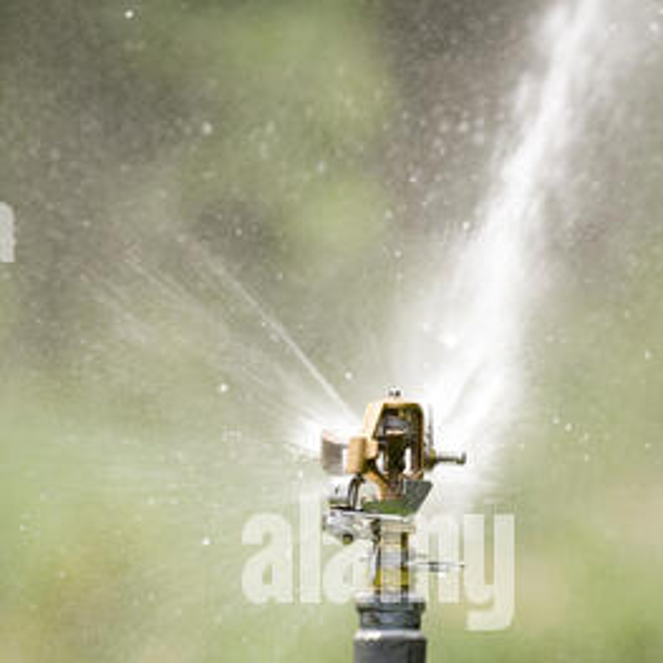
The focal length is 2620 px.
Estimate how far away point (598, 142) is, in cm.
184.3
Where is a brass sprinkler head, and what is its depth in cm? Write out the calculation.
Position in the image: (381, 467)
Edges: (334, 533), (422, 407)
Span in the image = sqrt((422 - 334)^2 + (533 - 407)^2) = 154 px
Actual span ≈ 8.2 cm
Distance = focal length * actual span / span in the image = 2620 * 8.2 / 154 = 139.5 cm
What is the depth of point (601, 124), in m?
1.833
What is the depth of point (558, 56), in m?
1.769
